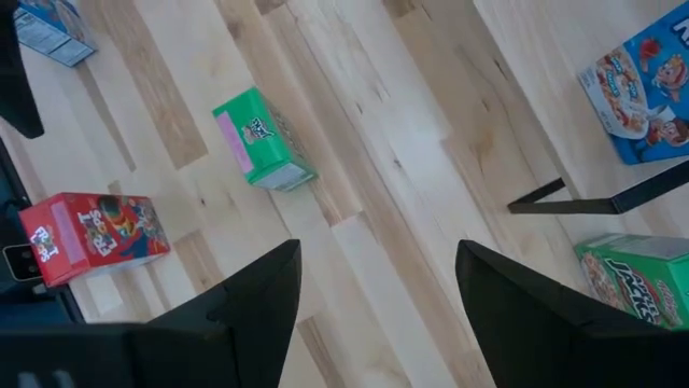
Looking across the image horizontally, which side of the blue cereal box at (x=635, y=81) are the gripper fingers on?
Answer:
left
Determine whether the green box at (x=635, y=265) is down or up from the blue cereal box at (x=635, y=81) in the image.
Answer:
down
Depth from the camera, the blue cereal box at (x=635, y=81) as reference: is the green box at (x=635, y=265) farther or closer?
Answer:
farther
So in this frame, is the gripper off to the left or the right of the green box at (x=635, y=265)?
Answer:
left
